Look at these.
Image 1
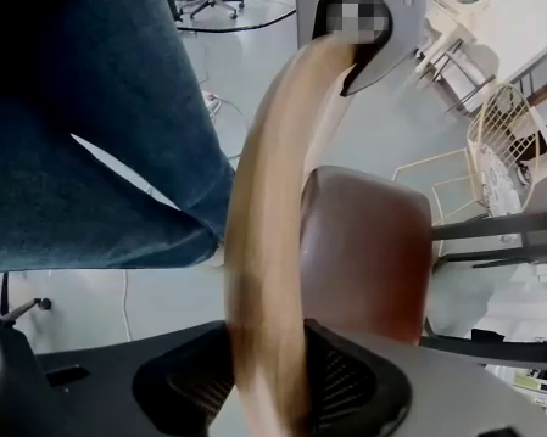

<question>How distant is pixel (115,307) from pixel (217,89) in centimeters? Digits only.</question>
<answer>116.5</answer>
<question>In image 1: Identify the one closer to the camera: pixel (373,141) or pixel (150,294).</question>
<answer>pixel (150,294)</answer>
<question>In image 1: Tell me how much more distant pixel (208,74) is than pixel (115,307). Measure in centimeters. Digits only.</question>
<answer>36.3</answer>
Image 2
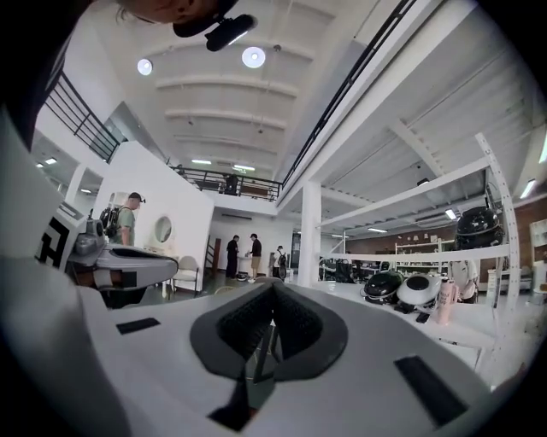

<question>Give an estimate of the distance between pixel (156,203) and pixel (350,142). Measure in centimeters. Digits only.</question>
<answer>352.3</answer>
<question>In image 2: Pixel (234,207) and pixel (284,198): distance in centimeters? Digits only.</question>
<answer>161.8</answer>
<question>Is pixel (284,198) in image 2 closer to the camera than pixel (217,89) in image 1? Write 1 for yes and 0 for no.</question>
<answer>0</answer>
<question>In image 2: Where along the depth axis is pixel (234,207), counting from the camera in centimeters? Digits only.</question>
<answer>396.7</answer>
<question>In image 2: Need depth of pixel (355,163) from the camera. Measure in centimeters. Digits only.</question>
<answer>180.7</answer>
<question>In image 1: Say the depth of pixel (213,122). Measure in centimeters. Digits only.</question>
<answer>82.0</answer>
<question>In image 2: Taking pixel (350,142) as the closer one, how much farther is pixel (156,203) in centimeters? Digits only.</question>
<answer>100.6</answer>
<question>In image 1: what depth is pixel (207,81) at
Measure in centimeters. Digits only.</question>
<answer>90.1</answer>
